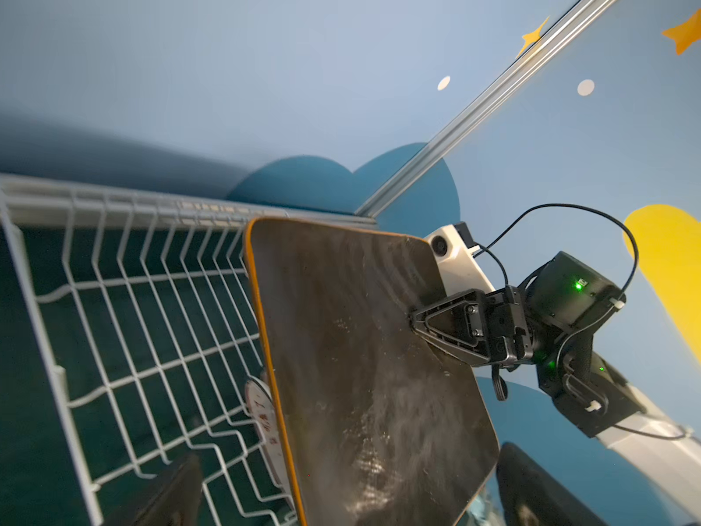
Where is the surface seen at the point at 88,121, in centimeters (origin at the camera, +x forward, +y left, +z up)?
(29.3, 25.2, 12.6)

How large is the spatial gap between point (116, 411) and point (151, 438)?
0.150 ft

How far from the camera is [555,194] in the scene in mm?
628

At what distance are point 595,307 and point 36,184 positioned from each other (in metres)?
0.53

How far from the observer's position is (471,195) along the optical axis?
2.335 feet

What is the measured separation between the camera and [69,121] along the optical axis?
0.28 meters

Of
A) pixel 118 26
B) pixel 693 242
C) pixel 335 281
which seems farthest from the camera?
pixel 693 242

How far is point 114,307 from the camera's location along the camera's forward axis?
1.117 ft

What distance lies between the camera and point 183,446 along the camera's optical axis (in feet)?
1.04

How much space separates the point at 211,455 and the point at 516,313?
0.36 m

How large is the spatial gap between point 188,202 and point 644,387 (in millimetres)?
849

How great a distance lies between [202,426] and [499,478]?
1.216 ft

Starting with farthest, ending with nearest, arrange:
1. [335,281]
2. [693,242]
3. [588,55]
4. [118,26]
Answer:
1. [588,55]
2. [693,242]
3. [118,26]
4. [335,281]

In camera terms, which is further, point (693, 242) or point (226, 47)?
point (693, 242)

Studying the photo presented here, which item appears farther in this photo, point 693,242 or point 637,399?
point 693,242

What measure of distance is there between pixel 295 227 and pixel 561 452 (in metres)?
0.81

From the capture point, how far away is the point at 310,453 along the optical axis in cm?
14.4

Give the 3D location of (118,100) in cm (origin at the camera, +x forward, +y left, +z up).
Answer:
(29.3, 22.2, 14.4)

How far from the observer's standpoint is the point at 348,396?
0.572 feet

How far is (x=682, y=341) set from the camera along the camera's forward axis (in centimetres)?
53.5

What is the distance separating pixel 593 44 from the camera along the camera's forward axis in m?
0.59

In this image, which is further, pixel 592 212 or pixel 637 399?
pixel 592 212

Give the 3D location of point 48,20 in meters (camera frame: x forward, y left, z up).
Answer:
(0.228, 0.218, 0.163)
